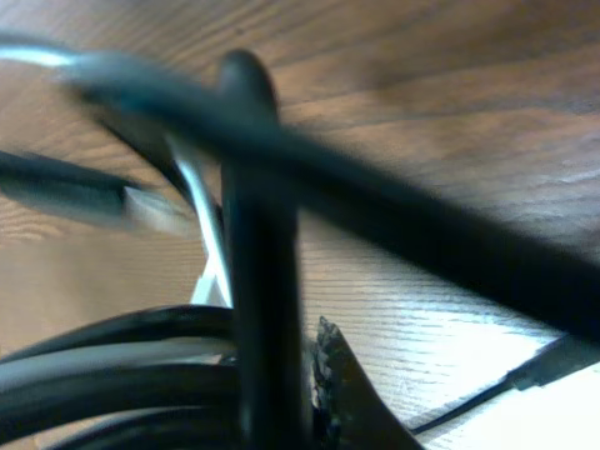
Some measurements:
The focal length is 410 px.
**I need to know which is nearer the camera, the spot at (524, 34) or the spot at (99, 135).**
I'd say the spot at (524, 34).

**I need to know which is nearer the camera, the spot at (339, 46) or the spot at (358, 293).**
I'd say the spot at (339, 46).

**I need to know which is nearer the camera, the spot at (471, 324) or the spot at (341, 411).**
I'd say the spot at (341, 411).

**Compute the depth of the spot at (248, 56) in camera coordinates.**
Depth: 19.3 cm.

